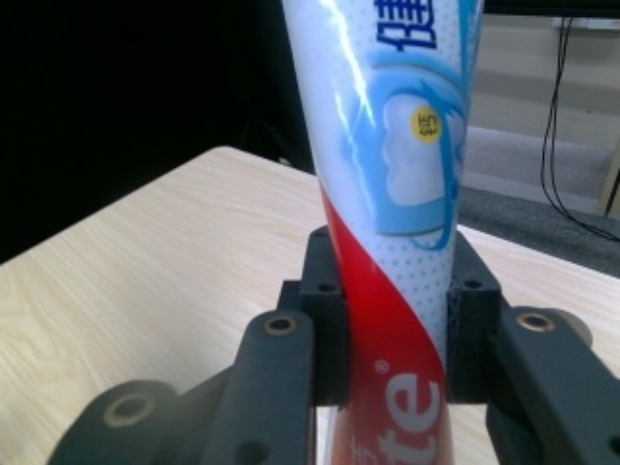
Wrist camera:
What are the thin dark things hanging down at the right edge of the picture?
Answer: Black cables
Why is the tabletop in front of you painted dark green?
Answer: It isn't; it's light wood-grain.
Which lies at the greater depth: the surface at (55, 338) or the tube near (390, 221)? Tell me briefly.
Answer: The surface at (55, 338), it's more distant.
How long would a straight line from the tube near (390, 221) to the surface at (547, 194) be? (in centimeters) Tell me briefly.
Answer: ~156.0 cm
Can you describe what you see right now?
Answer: My dark gripper is holding a red and white toothpaste tube upright over a light wood-grain table, with some black cables in the background.
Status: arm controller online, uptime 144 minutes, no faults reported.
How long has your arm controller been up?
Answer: My arm controller has been up for 144 minutes.
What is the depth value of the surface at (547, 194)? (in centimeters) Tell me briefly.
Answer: Looks like 139.9 cm.
